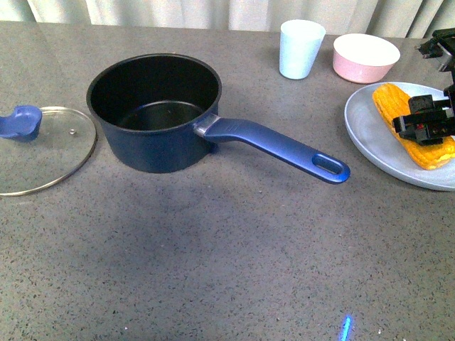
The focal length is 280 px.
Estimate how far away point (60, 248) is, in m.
0.32
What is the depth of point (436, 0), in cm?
61.4
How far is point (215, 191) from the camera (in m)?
0.36
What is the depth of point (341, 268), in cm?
30.6
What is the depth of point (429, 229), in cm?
34.3
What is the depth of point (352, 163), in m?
0.41
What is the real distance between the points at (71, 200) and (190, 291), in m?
0.19
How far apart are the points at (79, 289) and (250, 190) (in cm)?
22.2
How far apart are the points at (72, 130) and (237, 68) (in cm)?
32.8
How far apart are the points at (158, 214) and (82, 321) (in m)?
0.13
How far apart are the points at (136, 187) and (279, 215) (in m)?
0.19
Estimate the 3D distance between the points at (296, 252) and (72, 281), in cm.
24.3
